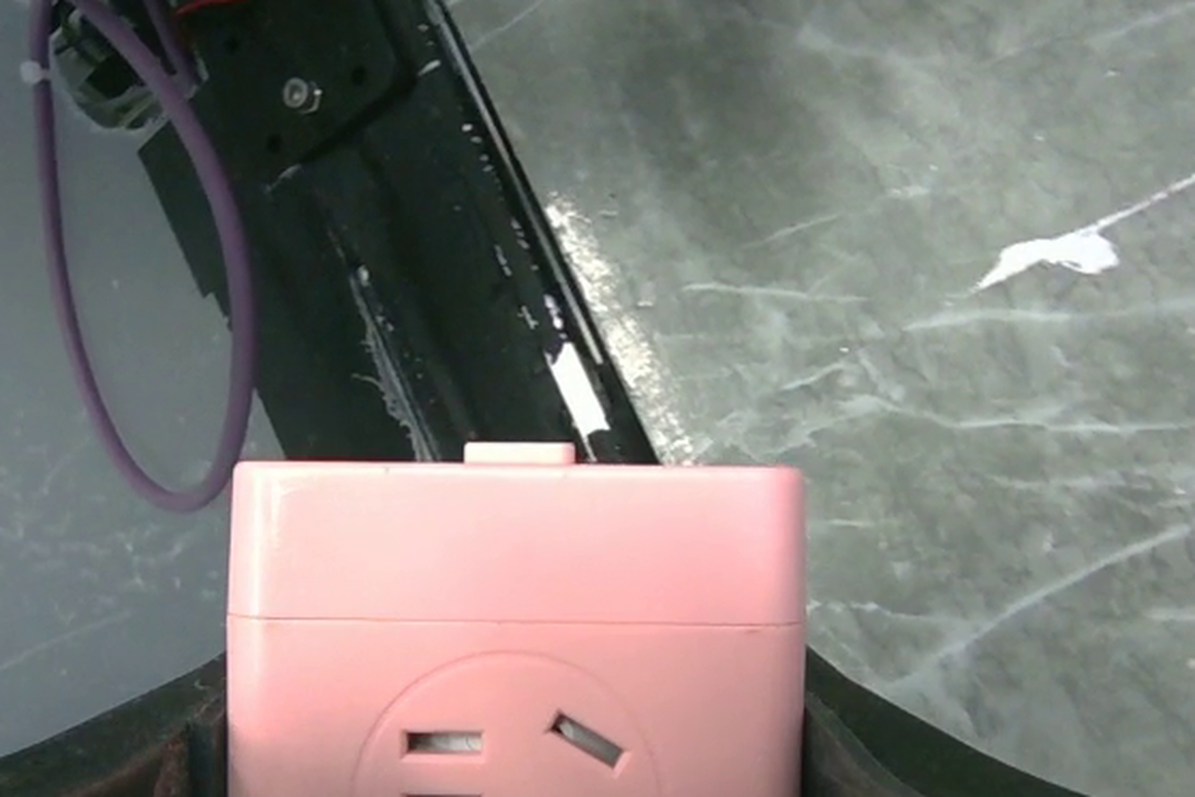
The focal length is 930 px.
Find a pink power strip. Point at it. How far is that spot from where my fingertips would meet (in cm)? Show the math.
Where the fingertips would meet: at (534, 614), depth ≈ 14.9 cm
Pink power strip: at (518, 618), depth ≈ 8.9 cm
Ahead = object depth - fingertip depth = 8.9 - 14.9 = -6.0 cm
Right of the fingertips ≈ 0.1 cm
Down from the fingertips ≈ -0.7 cm
Total distance = sqrt(ahead^2 + right^2 + down^2) = sqrt((-6.0)^2 + 0.1^2 + (-0.7)^2) = 6.0 cm
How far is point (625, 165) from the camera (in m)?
0.284
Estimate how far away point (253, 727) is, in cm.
9.0
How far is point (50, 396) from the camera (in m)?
0.389
